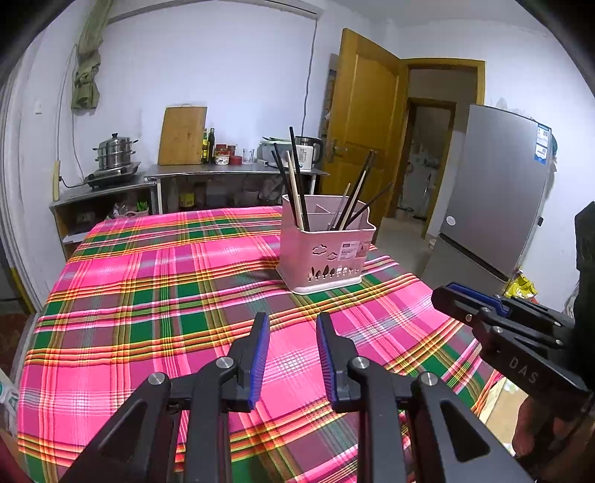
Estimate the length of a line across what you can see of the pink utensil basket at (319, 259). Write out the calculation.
Real size: about 17.7 cm
Edges: (322, 291), (330, 195)
Size in the image = sqrt((330 - 322)^2 + (291 - 195)^2) = 96 px
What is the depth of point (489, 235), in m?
0.790
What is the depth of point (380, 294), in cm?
39.3
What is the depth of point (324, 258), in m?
0.356
